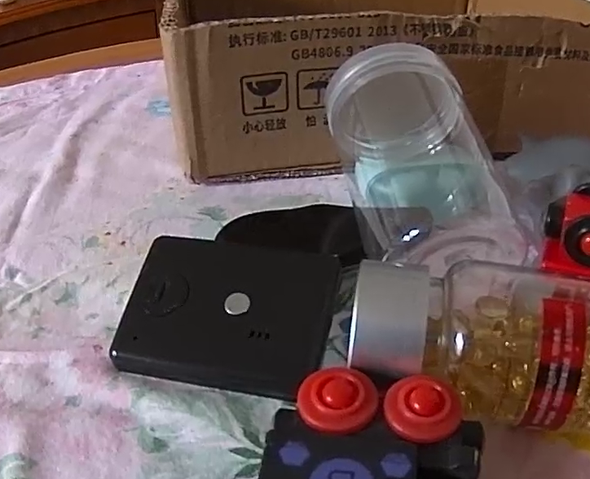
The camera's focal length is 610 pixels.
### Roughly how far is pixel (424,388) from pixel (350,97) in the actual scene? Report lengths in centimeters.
About 11.8 cm

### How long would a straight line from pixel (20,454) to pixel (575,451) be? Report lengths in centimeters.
About 16.7 cm

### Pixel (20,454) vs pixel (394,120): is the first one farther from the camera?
No

